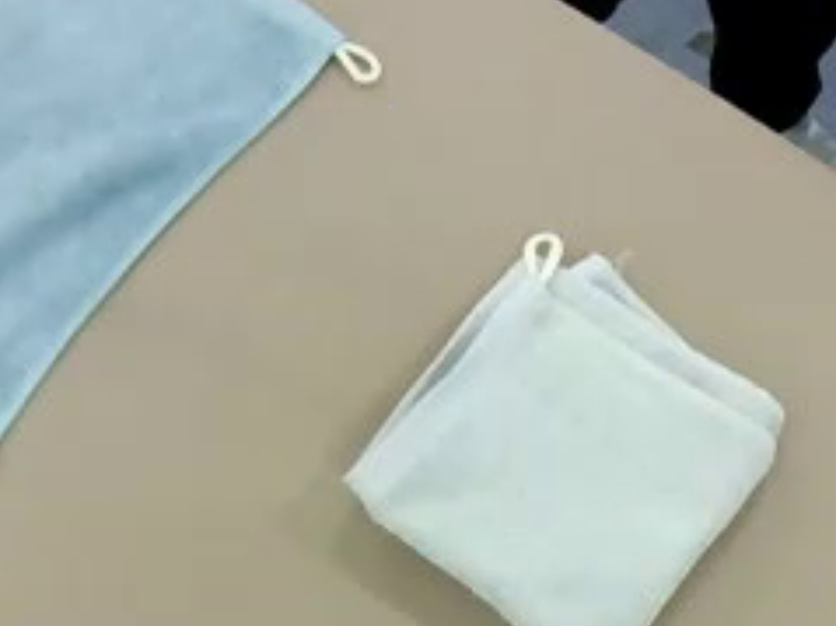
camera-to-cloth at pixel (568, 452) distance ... 65.2cm
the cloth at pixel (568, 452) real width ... 17.1cm
